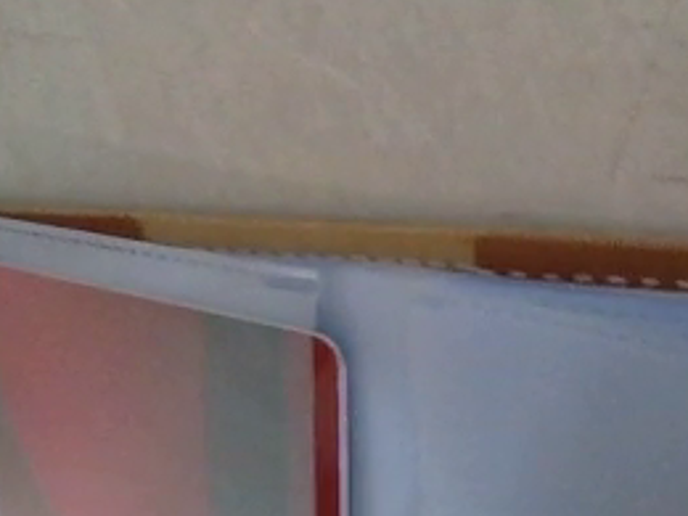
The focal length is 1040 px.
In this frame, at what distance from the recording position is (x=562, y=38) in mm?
87

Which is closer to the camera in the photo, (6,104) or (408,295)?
(408,295)

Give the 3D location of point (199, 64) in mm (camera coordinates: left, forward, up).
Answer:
(15, 113, 20)

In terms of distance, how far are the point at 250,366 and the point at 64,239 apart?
0.03 meters

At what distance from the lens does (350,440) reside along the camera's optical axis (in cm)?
11.0

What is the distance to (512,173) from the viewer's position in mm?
93

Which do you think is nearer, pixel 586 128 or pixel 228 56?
pixel 586 128

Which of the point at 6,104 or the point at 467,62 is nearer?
the point at 467,62

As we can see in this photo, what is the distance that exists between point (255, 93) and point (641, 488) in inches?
2.16

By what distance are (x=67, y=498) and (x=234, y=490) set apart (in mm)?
32

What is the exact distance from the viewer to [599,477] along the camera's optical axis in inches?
3.69

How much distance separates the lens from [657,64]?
0.08 m

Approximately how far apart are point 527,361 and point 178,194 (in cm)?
4.6

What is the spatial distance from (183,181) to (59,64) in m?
0.02

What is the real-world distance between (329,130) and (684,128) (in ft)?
0.12

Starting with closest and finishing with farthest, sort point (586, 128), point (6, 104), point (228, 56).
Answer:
point (586, 128) → point (228, 56) → point (6, 104)

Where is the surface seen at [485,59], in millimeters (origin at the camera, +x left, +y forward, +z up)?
(-13, 92, 17)

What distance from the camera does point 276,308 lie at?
11.2 centimetres

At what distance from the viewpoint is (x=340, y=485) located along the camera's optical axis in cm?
11.1

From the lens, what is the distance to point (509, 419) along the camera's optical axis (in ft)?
0.32

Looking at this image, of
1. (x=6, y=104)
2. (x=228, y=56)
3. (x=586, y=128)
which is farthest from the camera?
(x=6, y=104)

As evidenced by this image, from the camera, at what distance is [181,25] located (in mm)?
113

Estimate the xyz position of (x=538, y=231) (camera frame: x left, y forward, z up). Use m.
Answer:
(-0.018, 0.093, 0.002)
